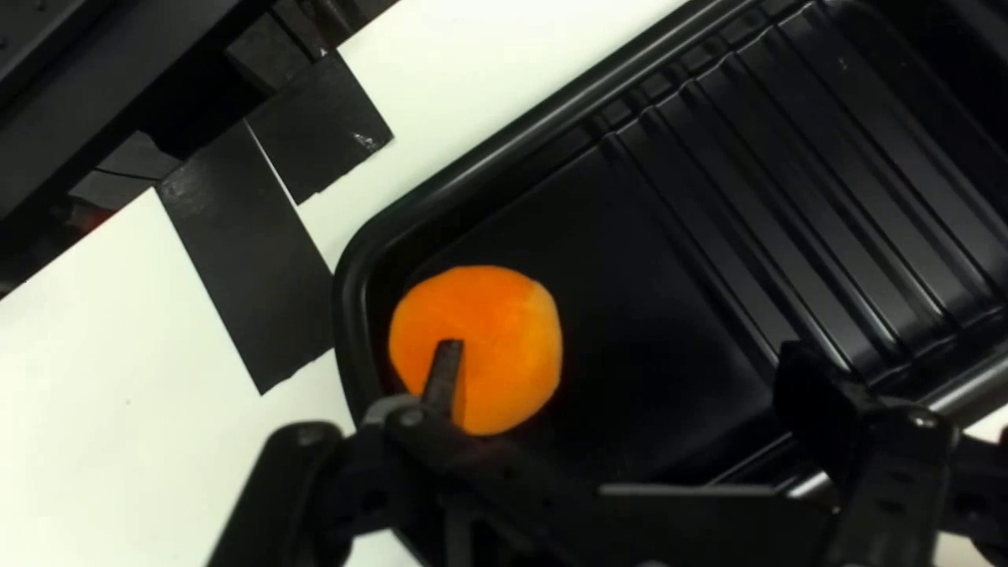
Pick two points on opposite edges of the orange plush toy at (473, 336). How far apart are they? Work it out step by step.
Real size: about 5.7 cm
Endpoints: (408, 290), (553, 393)
Apparent size = sqrt((553 - 408)^2 + (393 - 290)^2) = 178 px
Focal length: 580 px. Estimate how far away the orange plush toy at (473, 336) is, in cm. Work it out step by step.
Distance = focal length * real size / apparent size = 580 * 5.7 / 178 = 18.6 cm
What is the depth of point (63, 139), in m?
0.270
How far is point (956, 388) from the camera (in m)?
0.170
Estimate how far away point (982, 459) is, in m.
0.111
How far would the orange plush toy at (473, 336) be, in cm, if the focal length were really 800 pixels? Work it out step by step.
Distance = focal length * real size / apparent size = 800 * 5.7 / 178 = 25.6 cm
